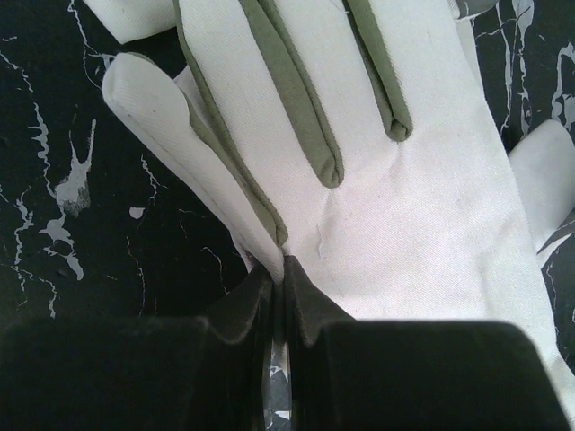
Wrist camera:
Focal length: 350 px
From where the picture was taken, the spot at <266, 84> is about 0.125m away.
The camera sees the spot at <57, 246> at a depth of 0.140m.
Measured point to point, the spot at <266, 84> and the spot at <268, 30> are 0.018m apart.
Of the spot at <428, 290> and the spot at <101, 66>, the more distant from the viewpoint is the spot at <428, 290>.
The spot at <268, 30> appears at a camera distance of 0.119m.
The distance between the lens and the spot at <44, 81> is 0.130m.
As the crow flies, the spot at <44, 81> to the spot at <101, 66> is 0.021m.
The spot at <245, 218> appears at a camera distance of 0.122m.
